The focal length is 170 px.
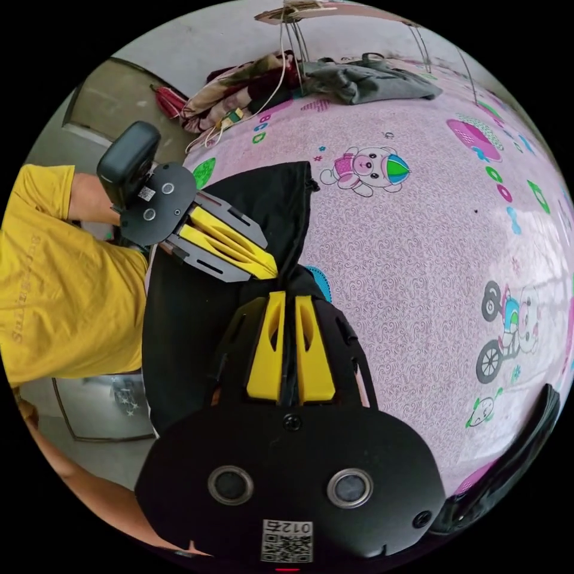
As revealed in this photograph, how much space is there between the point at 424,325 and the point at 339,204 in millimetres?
235

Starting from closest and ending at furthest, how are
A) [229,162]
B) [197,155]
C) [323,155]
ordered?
[323,155] → [229,162] → [197,155]

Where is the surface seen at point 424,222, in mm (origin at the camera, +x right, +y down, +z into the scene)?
(214, -112, 197)

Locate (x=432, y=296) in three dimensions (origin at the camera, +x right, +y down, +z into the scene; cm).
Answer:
(20.6, 0.5, 18.5)

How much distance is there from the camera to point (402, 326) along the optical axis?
0.200 metres

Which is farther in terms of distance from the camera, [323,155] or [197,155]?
[197,155]

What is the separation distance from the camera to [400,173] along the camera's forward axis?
0.706ft

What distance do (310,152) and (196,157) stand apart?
1.931 feet

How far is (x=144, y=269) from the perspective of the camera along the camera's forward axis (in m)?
0.507

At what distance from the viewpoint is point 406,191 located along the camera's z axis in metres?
0.211

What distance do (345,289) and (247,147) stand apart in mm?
517

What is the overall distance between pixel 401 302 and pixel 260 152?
501mm

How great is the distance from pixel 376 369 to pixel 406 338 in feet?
0.200

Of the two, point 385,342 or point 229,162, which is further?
point 229,162

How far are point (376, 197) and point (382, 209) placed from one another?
0.086 feet

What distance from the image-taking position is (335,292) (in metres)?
0.246

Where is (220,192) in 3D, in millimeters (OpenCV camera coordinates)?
(-143, -211, 298)

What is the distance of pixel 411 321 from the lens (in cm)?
19.5

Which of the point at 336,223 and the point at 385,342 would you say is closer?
the point at 385,342

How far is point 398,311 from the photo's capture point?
204mm

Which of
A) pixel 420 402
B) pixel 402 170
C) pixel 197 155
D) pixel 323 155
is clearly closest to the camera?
pixel 420 402

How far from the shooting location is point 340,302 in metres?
0.240

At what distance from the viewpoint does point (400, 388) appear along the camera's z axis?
0.611ft
